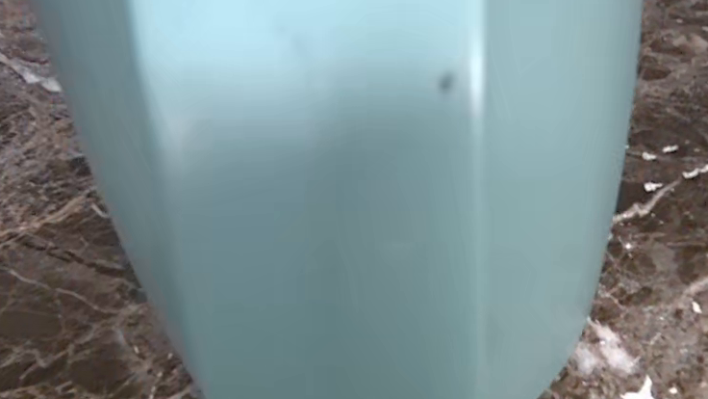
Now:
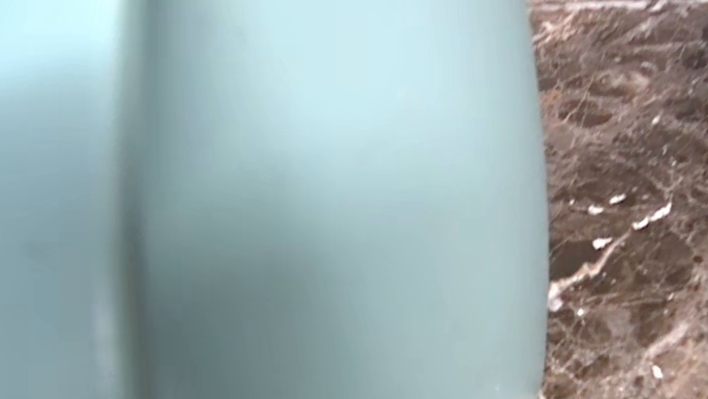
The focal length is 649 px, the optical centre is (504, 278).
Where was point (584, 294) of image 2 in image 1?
[632, 230]
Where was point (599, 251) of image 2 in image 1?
[650, 193]
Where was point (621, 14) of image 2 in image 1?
out of view
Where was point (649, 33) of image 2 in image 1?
out of view
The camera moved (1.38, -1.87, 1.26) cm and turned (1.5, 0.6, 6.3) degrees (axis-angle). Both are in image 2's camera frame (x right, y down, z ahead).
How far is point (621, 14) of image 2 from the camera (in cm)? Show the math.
In image 1: out of view, so can't triangulate
Depth by eye ≈ 28.2 cm
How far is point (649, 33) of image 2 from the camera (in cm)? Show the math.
In image 1: out of view, so can't triangulate
Depth by eye ≈ 27.5 cm
